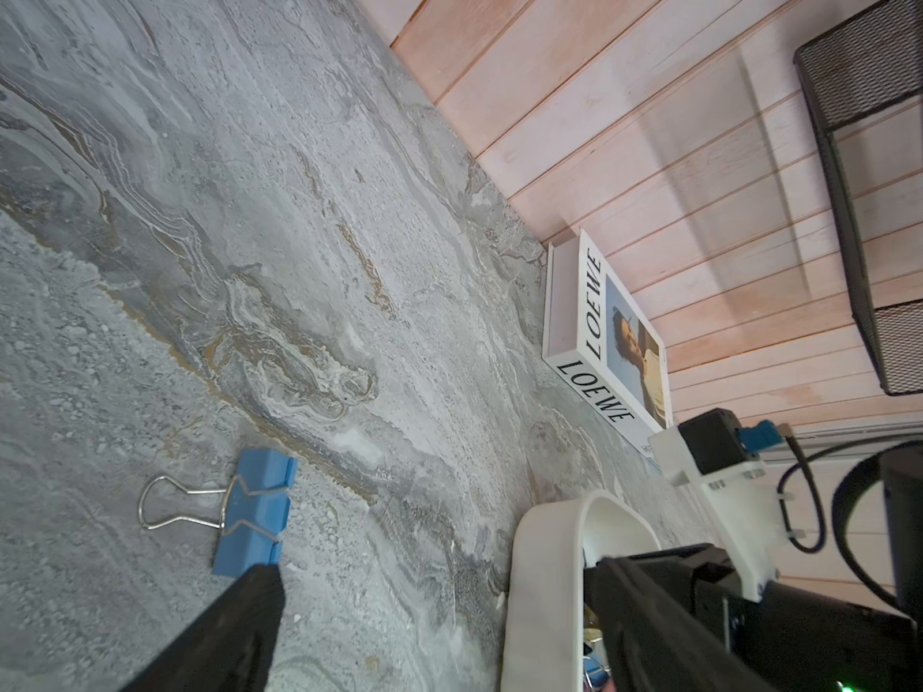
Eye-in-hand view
From the camera's view, does the gripper sit left or right of the blue binder clip at (250,525)?
right

quick one: in the image, would the storage box at (604,349) go down or up to get to the blue binder clip at (250,525)?
down

To reach the blue binder clip at (250,525), does the storage box at (604,349) need to go left or right, judging by the image?
left

Is the storage box at (604,349) a place that the blue binder clip at (250,525) reaches by moving closer to the camera or farther from the camera?
farther

